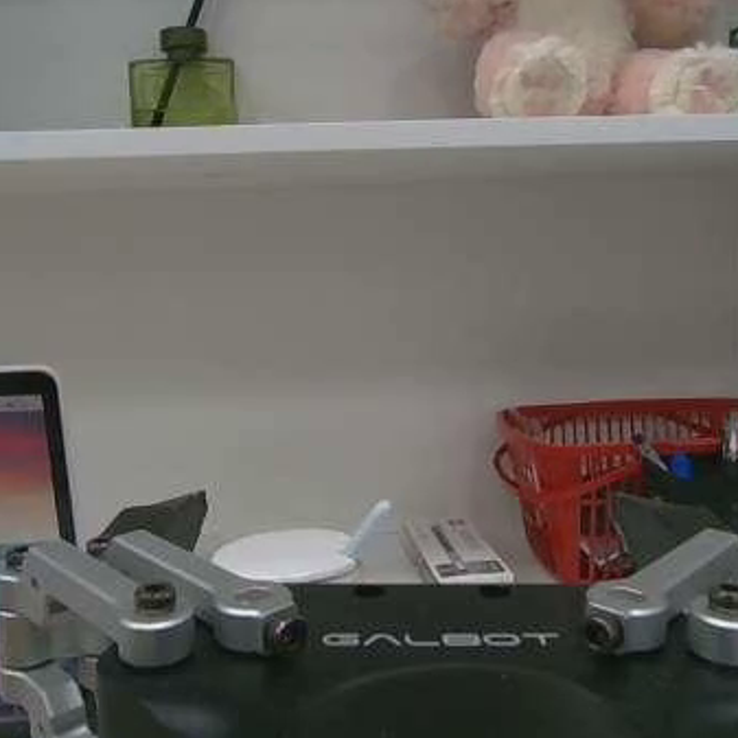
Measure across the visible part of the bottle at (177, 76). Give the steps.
Real size ≈ 8.9 cm
Edges: (130, 76), (233, 76)
Apparent size = 233 − 130 = 103 px
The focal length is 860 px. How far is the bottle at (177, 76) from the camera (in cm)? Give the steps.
Distance from the camera = focal length × real size / apparent size = 860 × 8.9 / 103 = 74.3 cm
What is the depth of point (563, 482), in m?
0.64
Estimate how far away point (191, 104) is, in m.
0.74
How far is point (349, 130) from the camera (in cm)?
54.7
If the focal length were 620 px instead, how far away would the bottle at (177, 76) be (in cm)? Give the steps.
Distance from the camera = focal length × real size / apparent size = 620 × 8.9 / 103 = 53.6 cm
